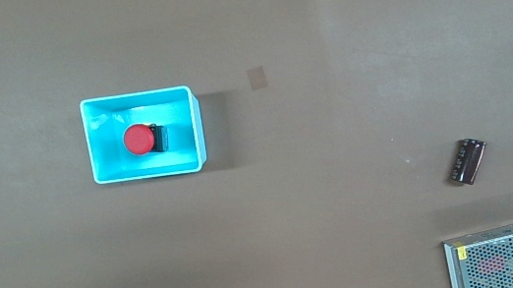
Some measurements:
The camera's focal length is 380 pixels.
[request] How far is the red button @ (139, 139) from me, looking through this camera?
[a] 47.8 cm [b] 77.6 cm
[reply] [a] 47.8 cm
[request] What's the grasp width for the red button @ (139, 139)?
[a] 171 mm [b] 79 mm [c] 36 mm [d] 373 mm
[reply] [c] 36 mm
